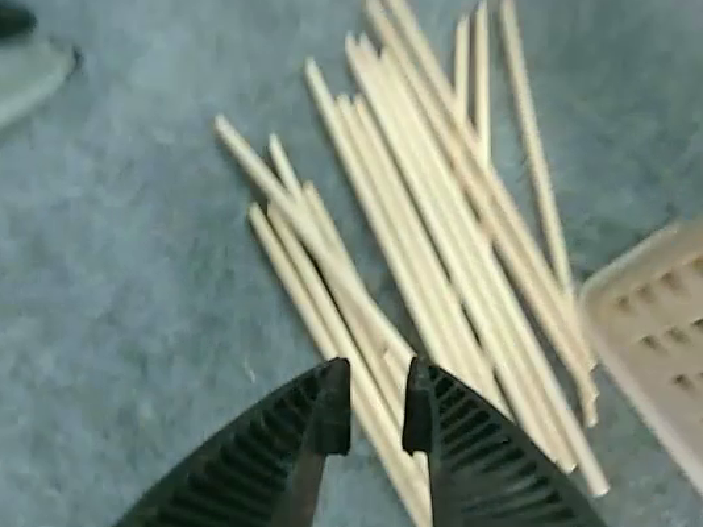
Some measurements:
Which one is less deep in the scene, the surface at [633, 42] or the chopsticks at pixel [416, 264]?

The chopsticks at pixel [416, 264].

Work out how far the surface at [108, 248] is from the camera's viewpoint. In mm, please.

226 millimetres.

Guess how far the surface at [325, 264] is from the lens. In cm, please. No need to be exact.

22 centimetres.

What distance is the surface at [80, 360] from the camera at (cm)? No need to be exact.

21 centimetres.

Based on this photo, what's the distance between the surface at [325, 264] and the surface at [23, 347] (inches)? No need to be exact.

4 inches.

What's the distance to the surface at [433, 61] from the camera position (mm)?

256 millimetres.

